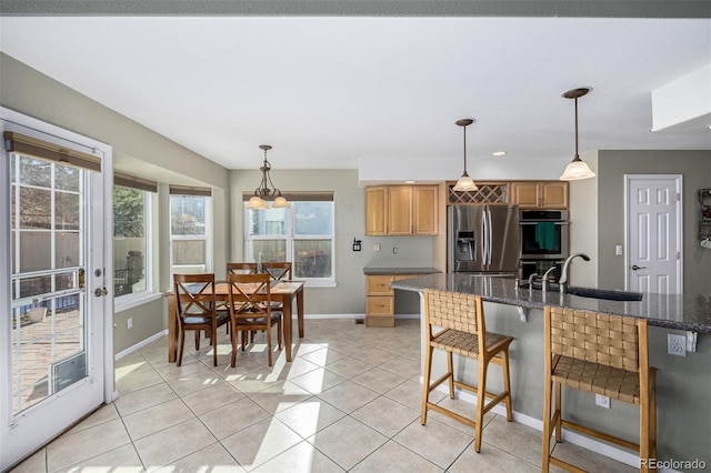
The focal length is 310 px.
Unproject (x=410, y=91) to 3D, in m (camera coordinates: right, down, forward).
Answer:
(0.40, -1.05, 2.20)

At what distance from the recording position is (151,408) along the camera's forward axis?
7.85 feet

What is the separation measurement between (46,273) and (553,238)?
5166 mm

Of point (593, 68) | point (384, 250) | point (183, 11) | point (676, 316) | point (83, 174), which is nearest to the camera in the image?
point (183, 11)

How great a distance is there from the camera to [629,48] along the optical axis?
168 centimetres

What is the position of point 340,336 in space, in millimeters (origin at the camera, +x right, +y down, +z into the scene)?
(-197, 1318, 4004)

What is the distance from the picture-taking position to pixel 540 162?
418 cm

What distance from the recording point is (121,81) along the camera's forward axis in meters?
2.05

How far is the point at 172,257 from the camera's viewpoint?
4277mm

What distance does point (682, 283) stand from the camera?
12.2 feet

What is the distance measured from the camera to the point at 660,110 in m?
2.15

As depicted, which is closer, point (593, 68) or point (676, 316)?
point (676, 316)

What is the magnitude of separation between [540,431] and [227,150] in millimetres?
4068

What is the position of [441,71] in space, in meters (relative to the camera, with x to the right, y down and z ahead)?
(0.54, -1.04, 1.92)

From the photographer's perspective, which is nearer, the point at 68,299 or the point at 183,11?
the point at 183,11

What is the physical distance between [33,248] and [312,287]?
10.9 ft

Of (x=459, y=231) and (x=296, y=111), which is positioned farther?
(x=459, y=231)

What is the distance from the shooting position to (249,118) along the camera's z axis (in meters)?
2.73

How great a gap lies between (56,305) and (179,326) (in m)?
1.18

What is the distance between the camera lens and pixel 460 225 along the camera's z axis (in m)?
4.18

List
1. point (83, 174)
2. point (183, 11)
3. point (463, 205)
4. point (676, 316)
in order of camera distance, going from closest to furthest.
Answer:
point (183, 11)
point (676, 316)
point (83, 174)
point (463, 205)

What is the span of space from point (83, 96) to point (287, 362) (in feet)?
9.33

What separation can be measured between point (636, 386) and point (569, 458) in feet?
2.30
